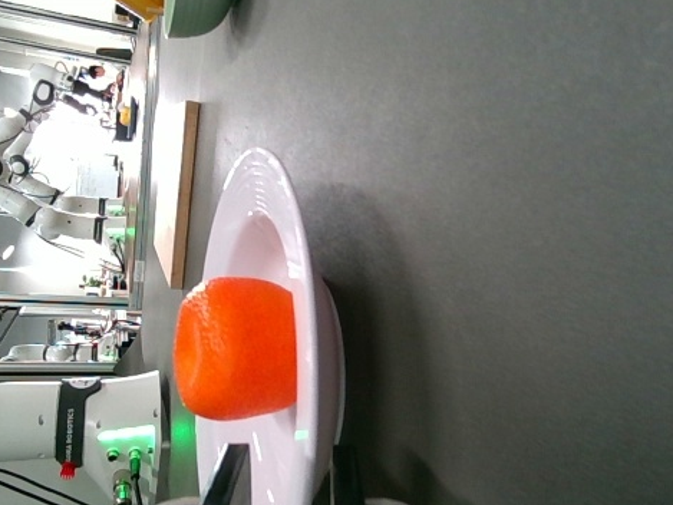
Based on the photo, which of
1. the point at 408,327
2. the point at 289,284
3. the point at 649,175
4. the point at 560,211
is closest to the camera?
the point at 649,175

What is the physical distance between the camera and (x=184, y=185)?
0.695 metres

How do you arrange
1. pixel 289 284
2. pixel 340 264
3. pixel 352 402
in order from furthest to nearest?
pixel 289 284, pixel 340 264, pixel 352 402

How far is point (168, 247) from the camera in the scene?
2.471 ft

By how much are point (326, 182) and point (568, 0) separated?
0.493 feet

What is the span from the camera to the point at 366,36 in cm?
24.2

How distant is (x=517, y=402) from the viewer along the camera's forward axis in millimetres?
140

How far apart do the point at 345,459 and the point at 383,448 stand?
0.057 metres

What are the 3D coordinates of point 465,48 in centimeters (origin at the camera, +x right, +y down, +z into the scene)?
(3.9, -6.2, 17.5)

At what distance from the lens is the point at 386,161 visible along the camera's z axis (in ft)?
0.708

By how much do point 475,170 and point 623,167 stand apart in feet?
0.165

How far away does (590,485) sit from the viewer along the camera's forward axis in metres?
0.117

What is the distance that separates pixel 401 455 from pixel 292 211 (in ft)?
0.302

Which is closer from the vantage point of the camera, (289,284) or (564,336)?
(564,336)

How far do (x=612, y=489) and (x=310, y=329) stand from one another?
0.089m

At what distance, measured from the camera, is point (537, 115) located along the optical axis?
14.3 cm

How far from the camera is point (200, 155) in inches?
25.12

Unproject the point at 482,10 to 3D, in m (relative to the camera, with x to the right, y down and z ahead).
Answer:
(0.043, -0.071, 0.169)

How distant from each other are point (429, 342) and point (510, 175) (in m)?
0.059

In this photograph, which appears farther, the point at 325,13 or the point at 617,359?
the point at 325,13

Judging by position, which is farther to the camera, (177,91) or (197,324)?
(177,91)

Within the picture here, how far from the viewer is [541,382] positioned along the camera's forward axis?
0.437ft

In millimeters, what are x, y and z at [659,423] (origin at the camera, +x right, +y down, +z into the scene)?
(61, 33, 105)
